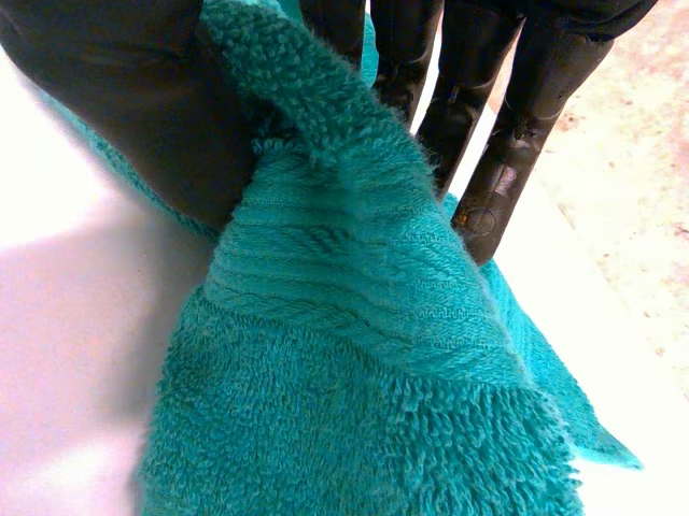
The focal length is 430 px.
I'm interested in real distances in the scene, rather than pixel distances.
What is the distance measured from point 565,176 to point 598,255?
0.395ft

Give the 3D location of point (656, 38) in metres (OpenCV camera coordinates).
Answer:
(0.384, -0.264, 0.512)

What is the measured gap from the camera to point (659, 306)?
1.857 feet

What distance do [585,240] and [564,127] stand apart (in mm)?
162

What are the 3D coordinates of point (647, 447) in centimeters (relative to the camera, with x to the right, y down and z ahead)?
(26.4, 16.6, 36.1)

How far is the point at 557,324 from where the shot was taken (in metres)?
0.362

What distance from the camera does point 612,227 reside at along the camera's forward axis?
58.0cm

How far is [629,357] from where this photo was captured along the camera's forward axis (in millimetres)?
472

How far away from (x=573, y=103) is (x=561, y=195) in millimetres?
125

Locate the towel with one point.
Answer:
(355, 409)

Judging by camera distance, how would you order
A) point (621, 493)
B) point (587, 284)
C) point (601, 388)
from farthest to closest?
point (587, 284)
point (601, 388)
point (621, 493)

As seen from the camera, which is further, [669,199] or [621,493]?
[669,199]

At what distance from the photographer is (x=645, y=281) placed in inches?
22.40

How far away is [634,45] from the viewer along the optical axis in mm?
525

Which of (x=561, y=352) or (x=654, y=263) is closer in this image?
(x=561, y=352)

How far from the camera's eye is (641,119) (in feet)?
1.759

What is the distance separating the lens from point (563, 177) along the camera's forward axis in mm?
602

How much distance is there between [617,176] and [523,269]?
1.006 feet
